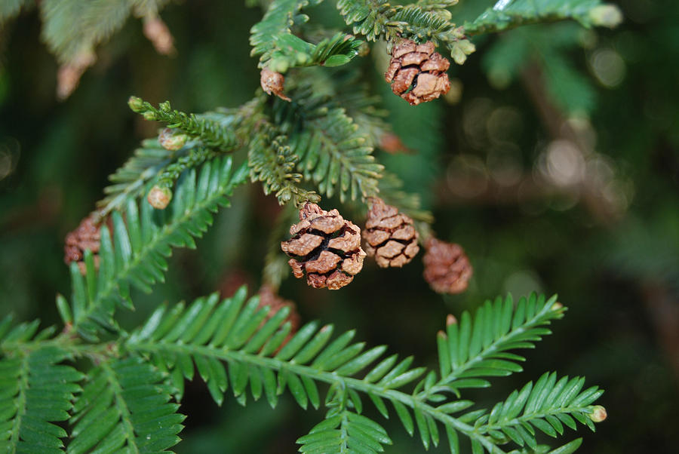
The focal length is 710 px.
How far should the jaws open to grab the pine cone seen at (x=324, y=248) (cm)? Answer in a sentence. -> The estimated width of the pine cone seen at (x=324, y=248) is 1.9 cm.
I need to know which is nearer the camera, the evergreen sprig seen at (x=351, y=360) or the pine cone seen at (x=324, y=248). Answer in a sentence. -> Of the evergreen sprig seen at (x=351, y=360) and the pine cone seen at (x=324, y=248), nearest the camera position is the pine cone.
Using depth, how far is the evergreen sprig seen at (x=351, y=360) from the pine cone seen at (x=324, y=248) (cm)? Answer in a sentence. -> A straight line from the evergreen sprig seen at (x=351, y=360) to the pine cone seen at (x=324, y=248) would be 5.0 cm long.
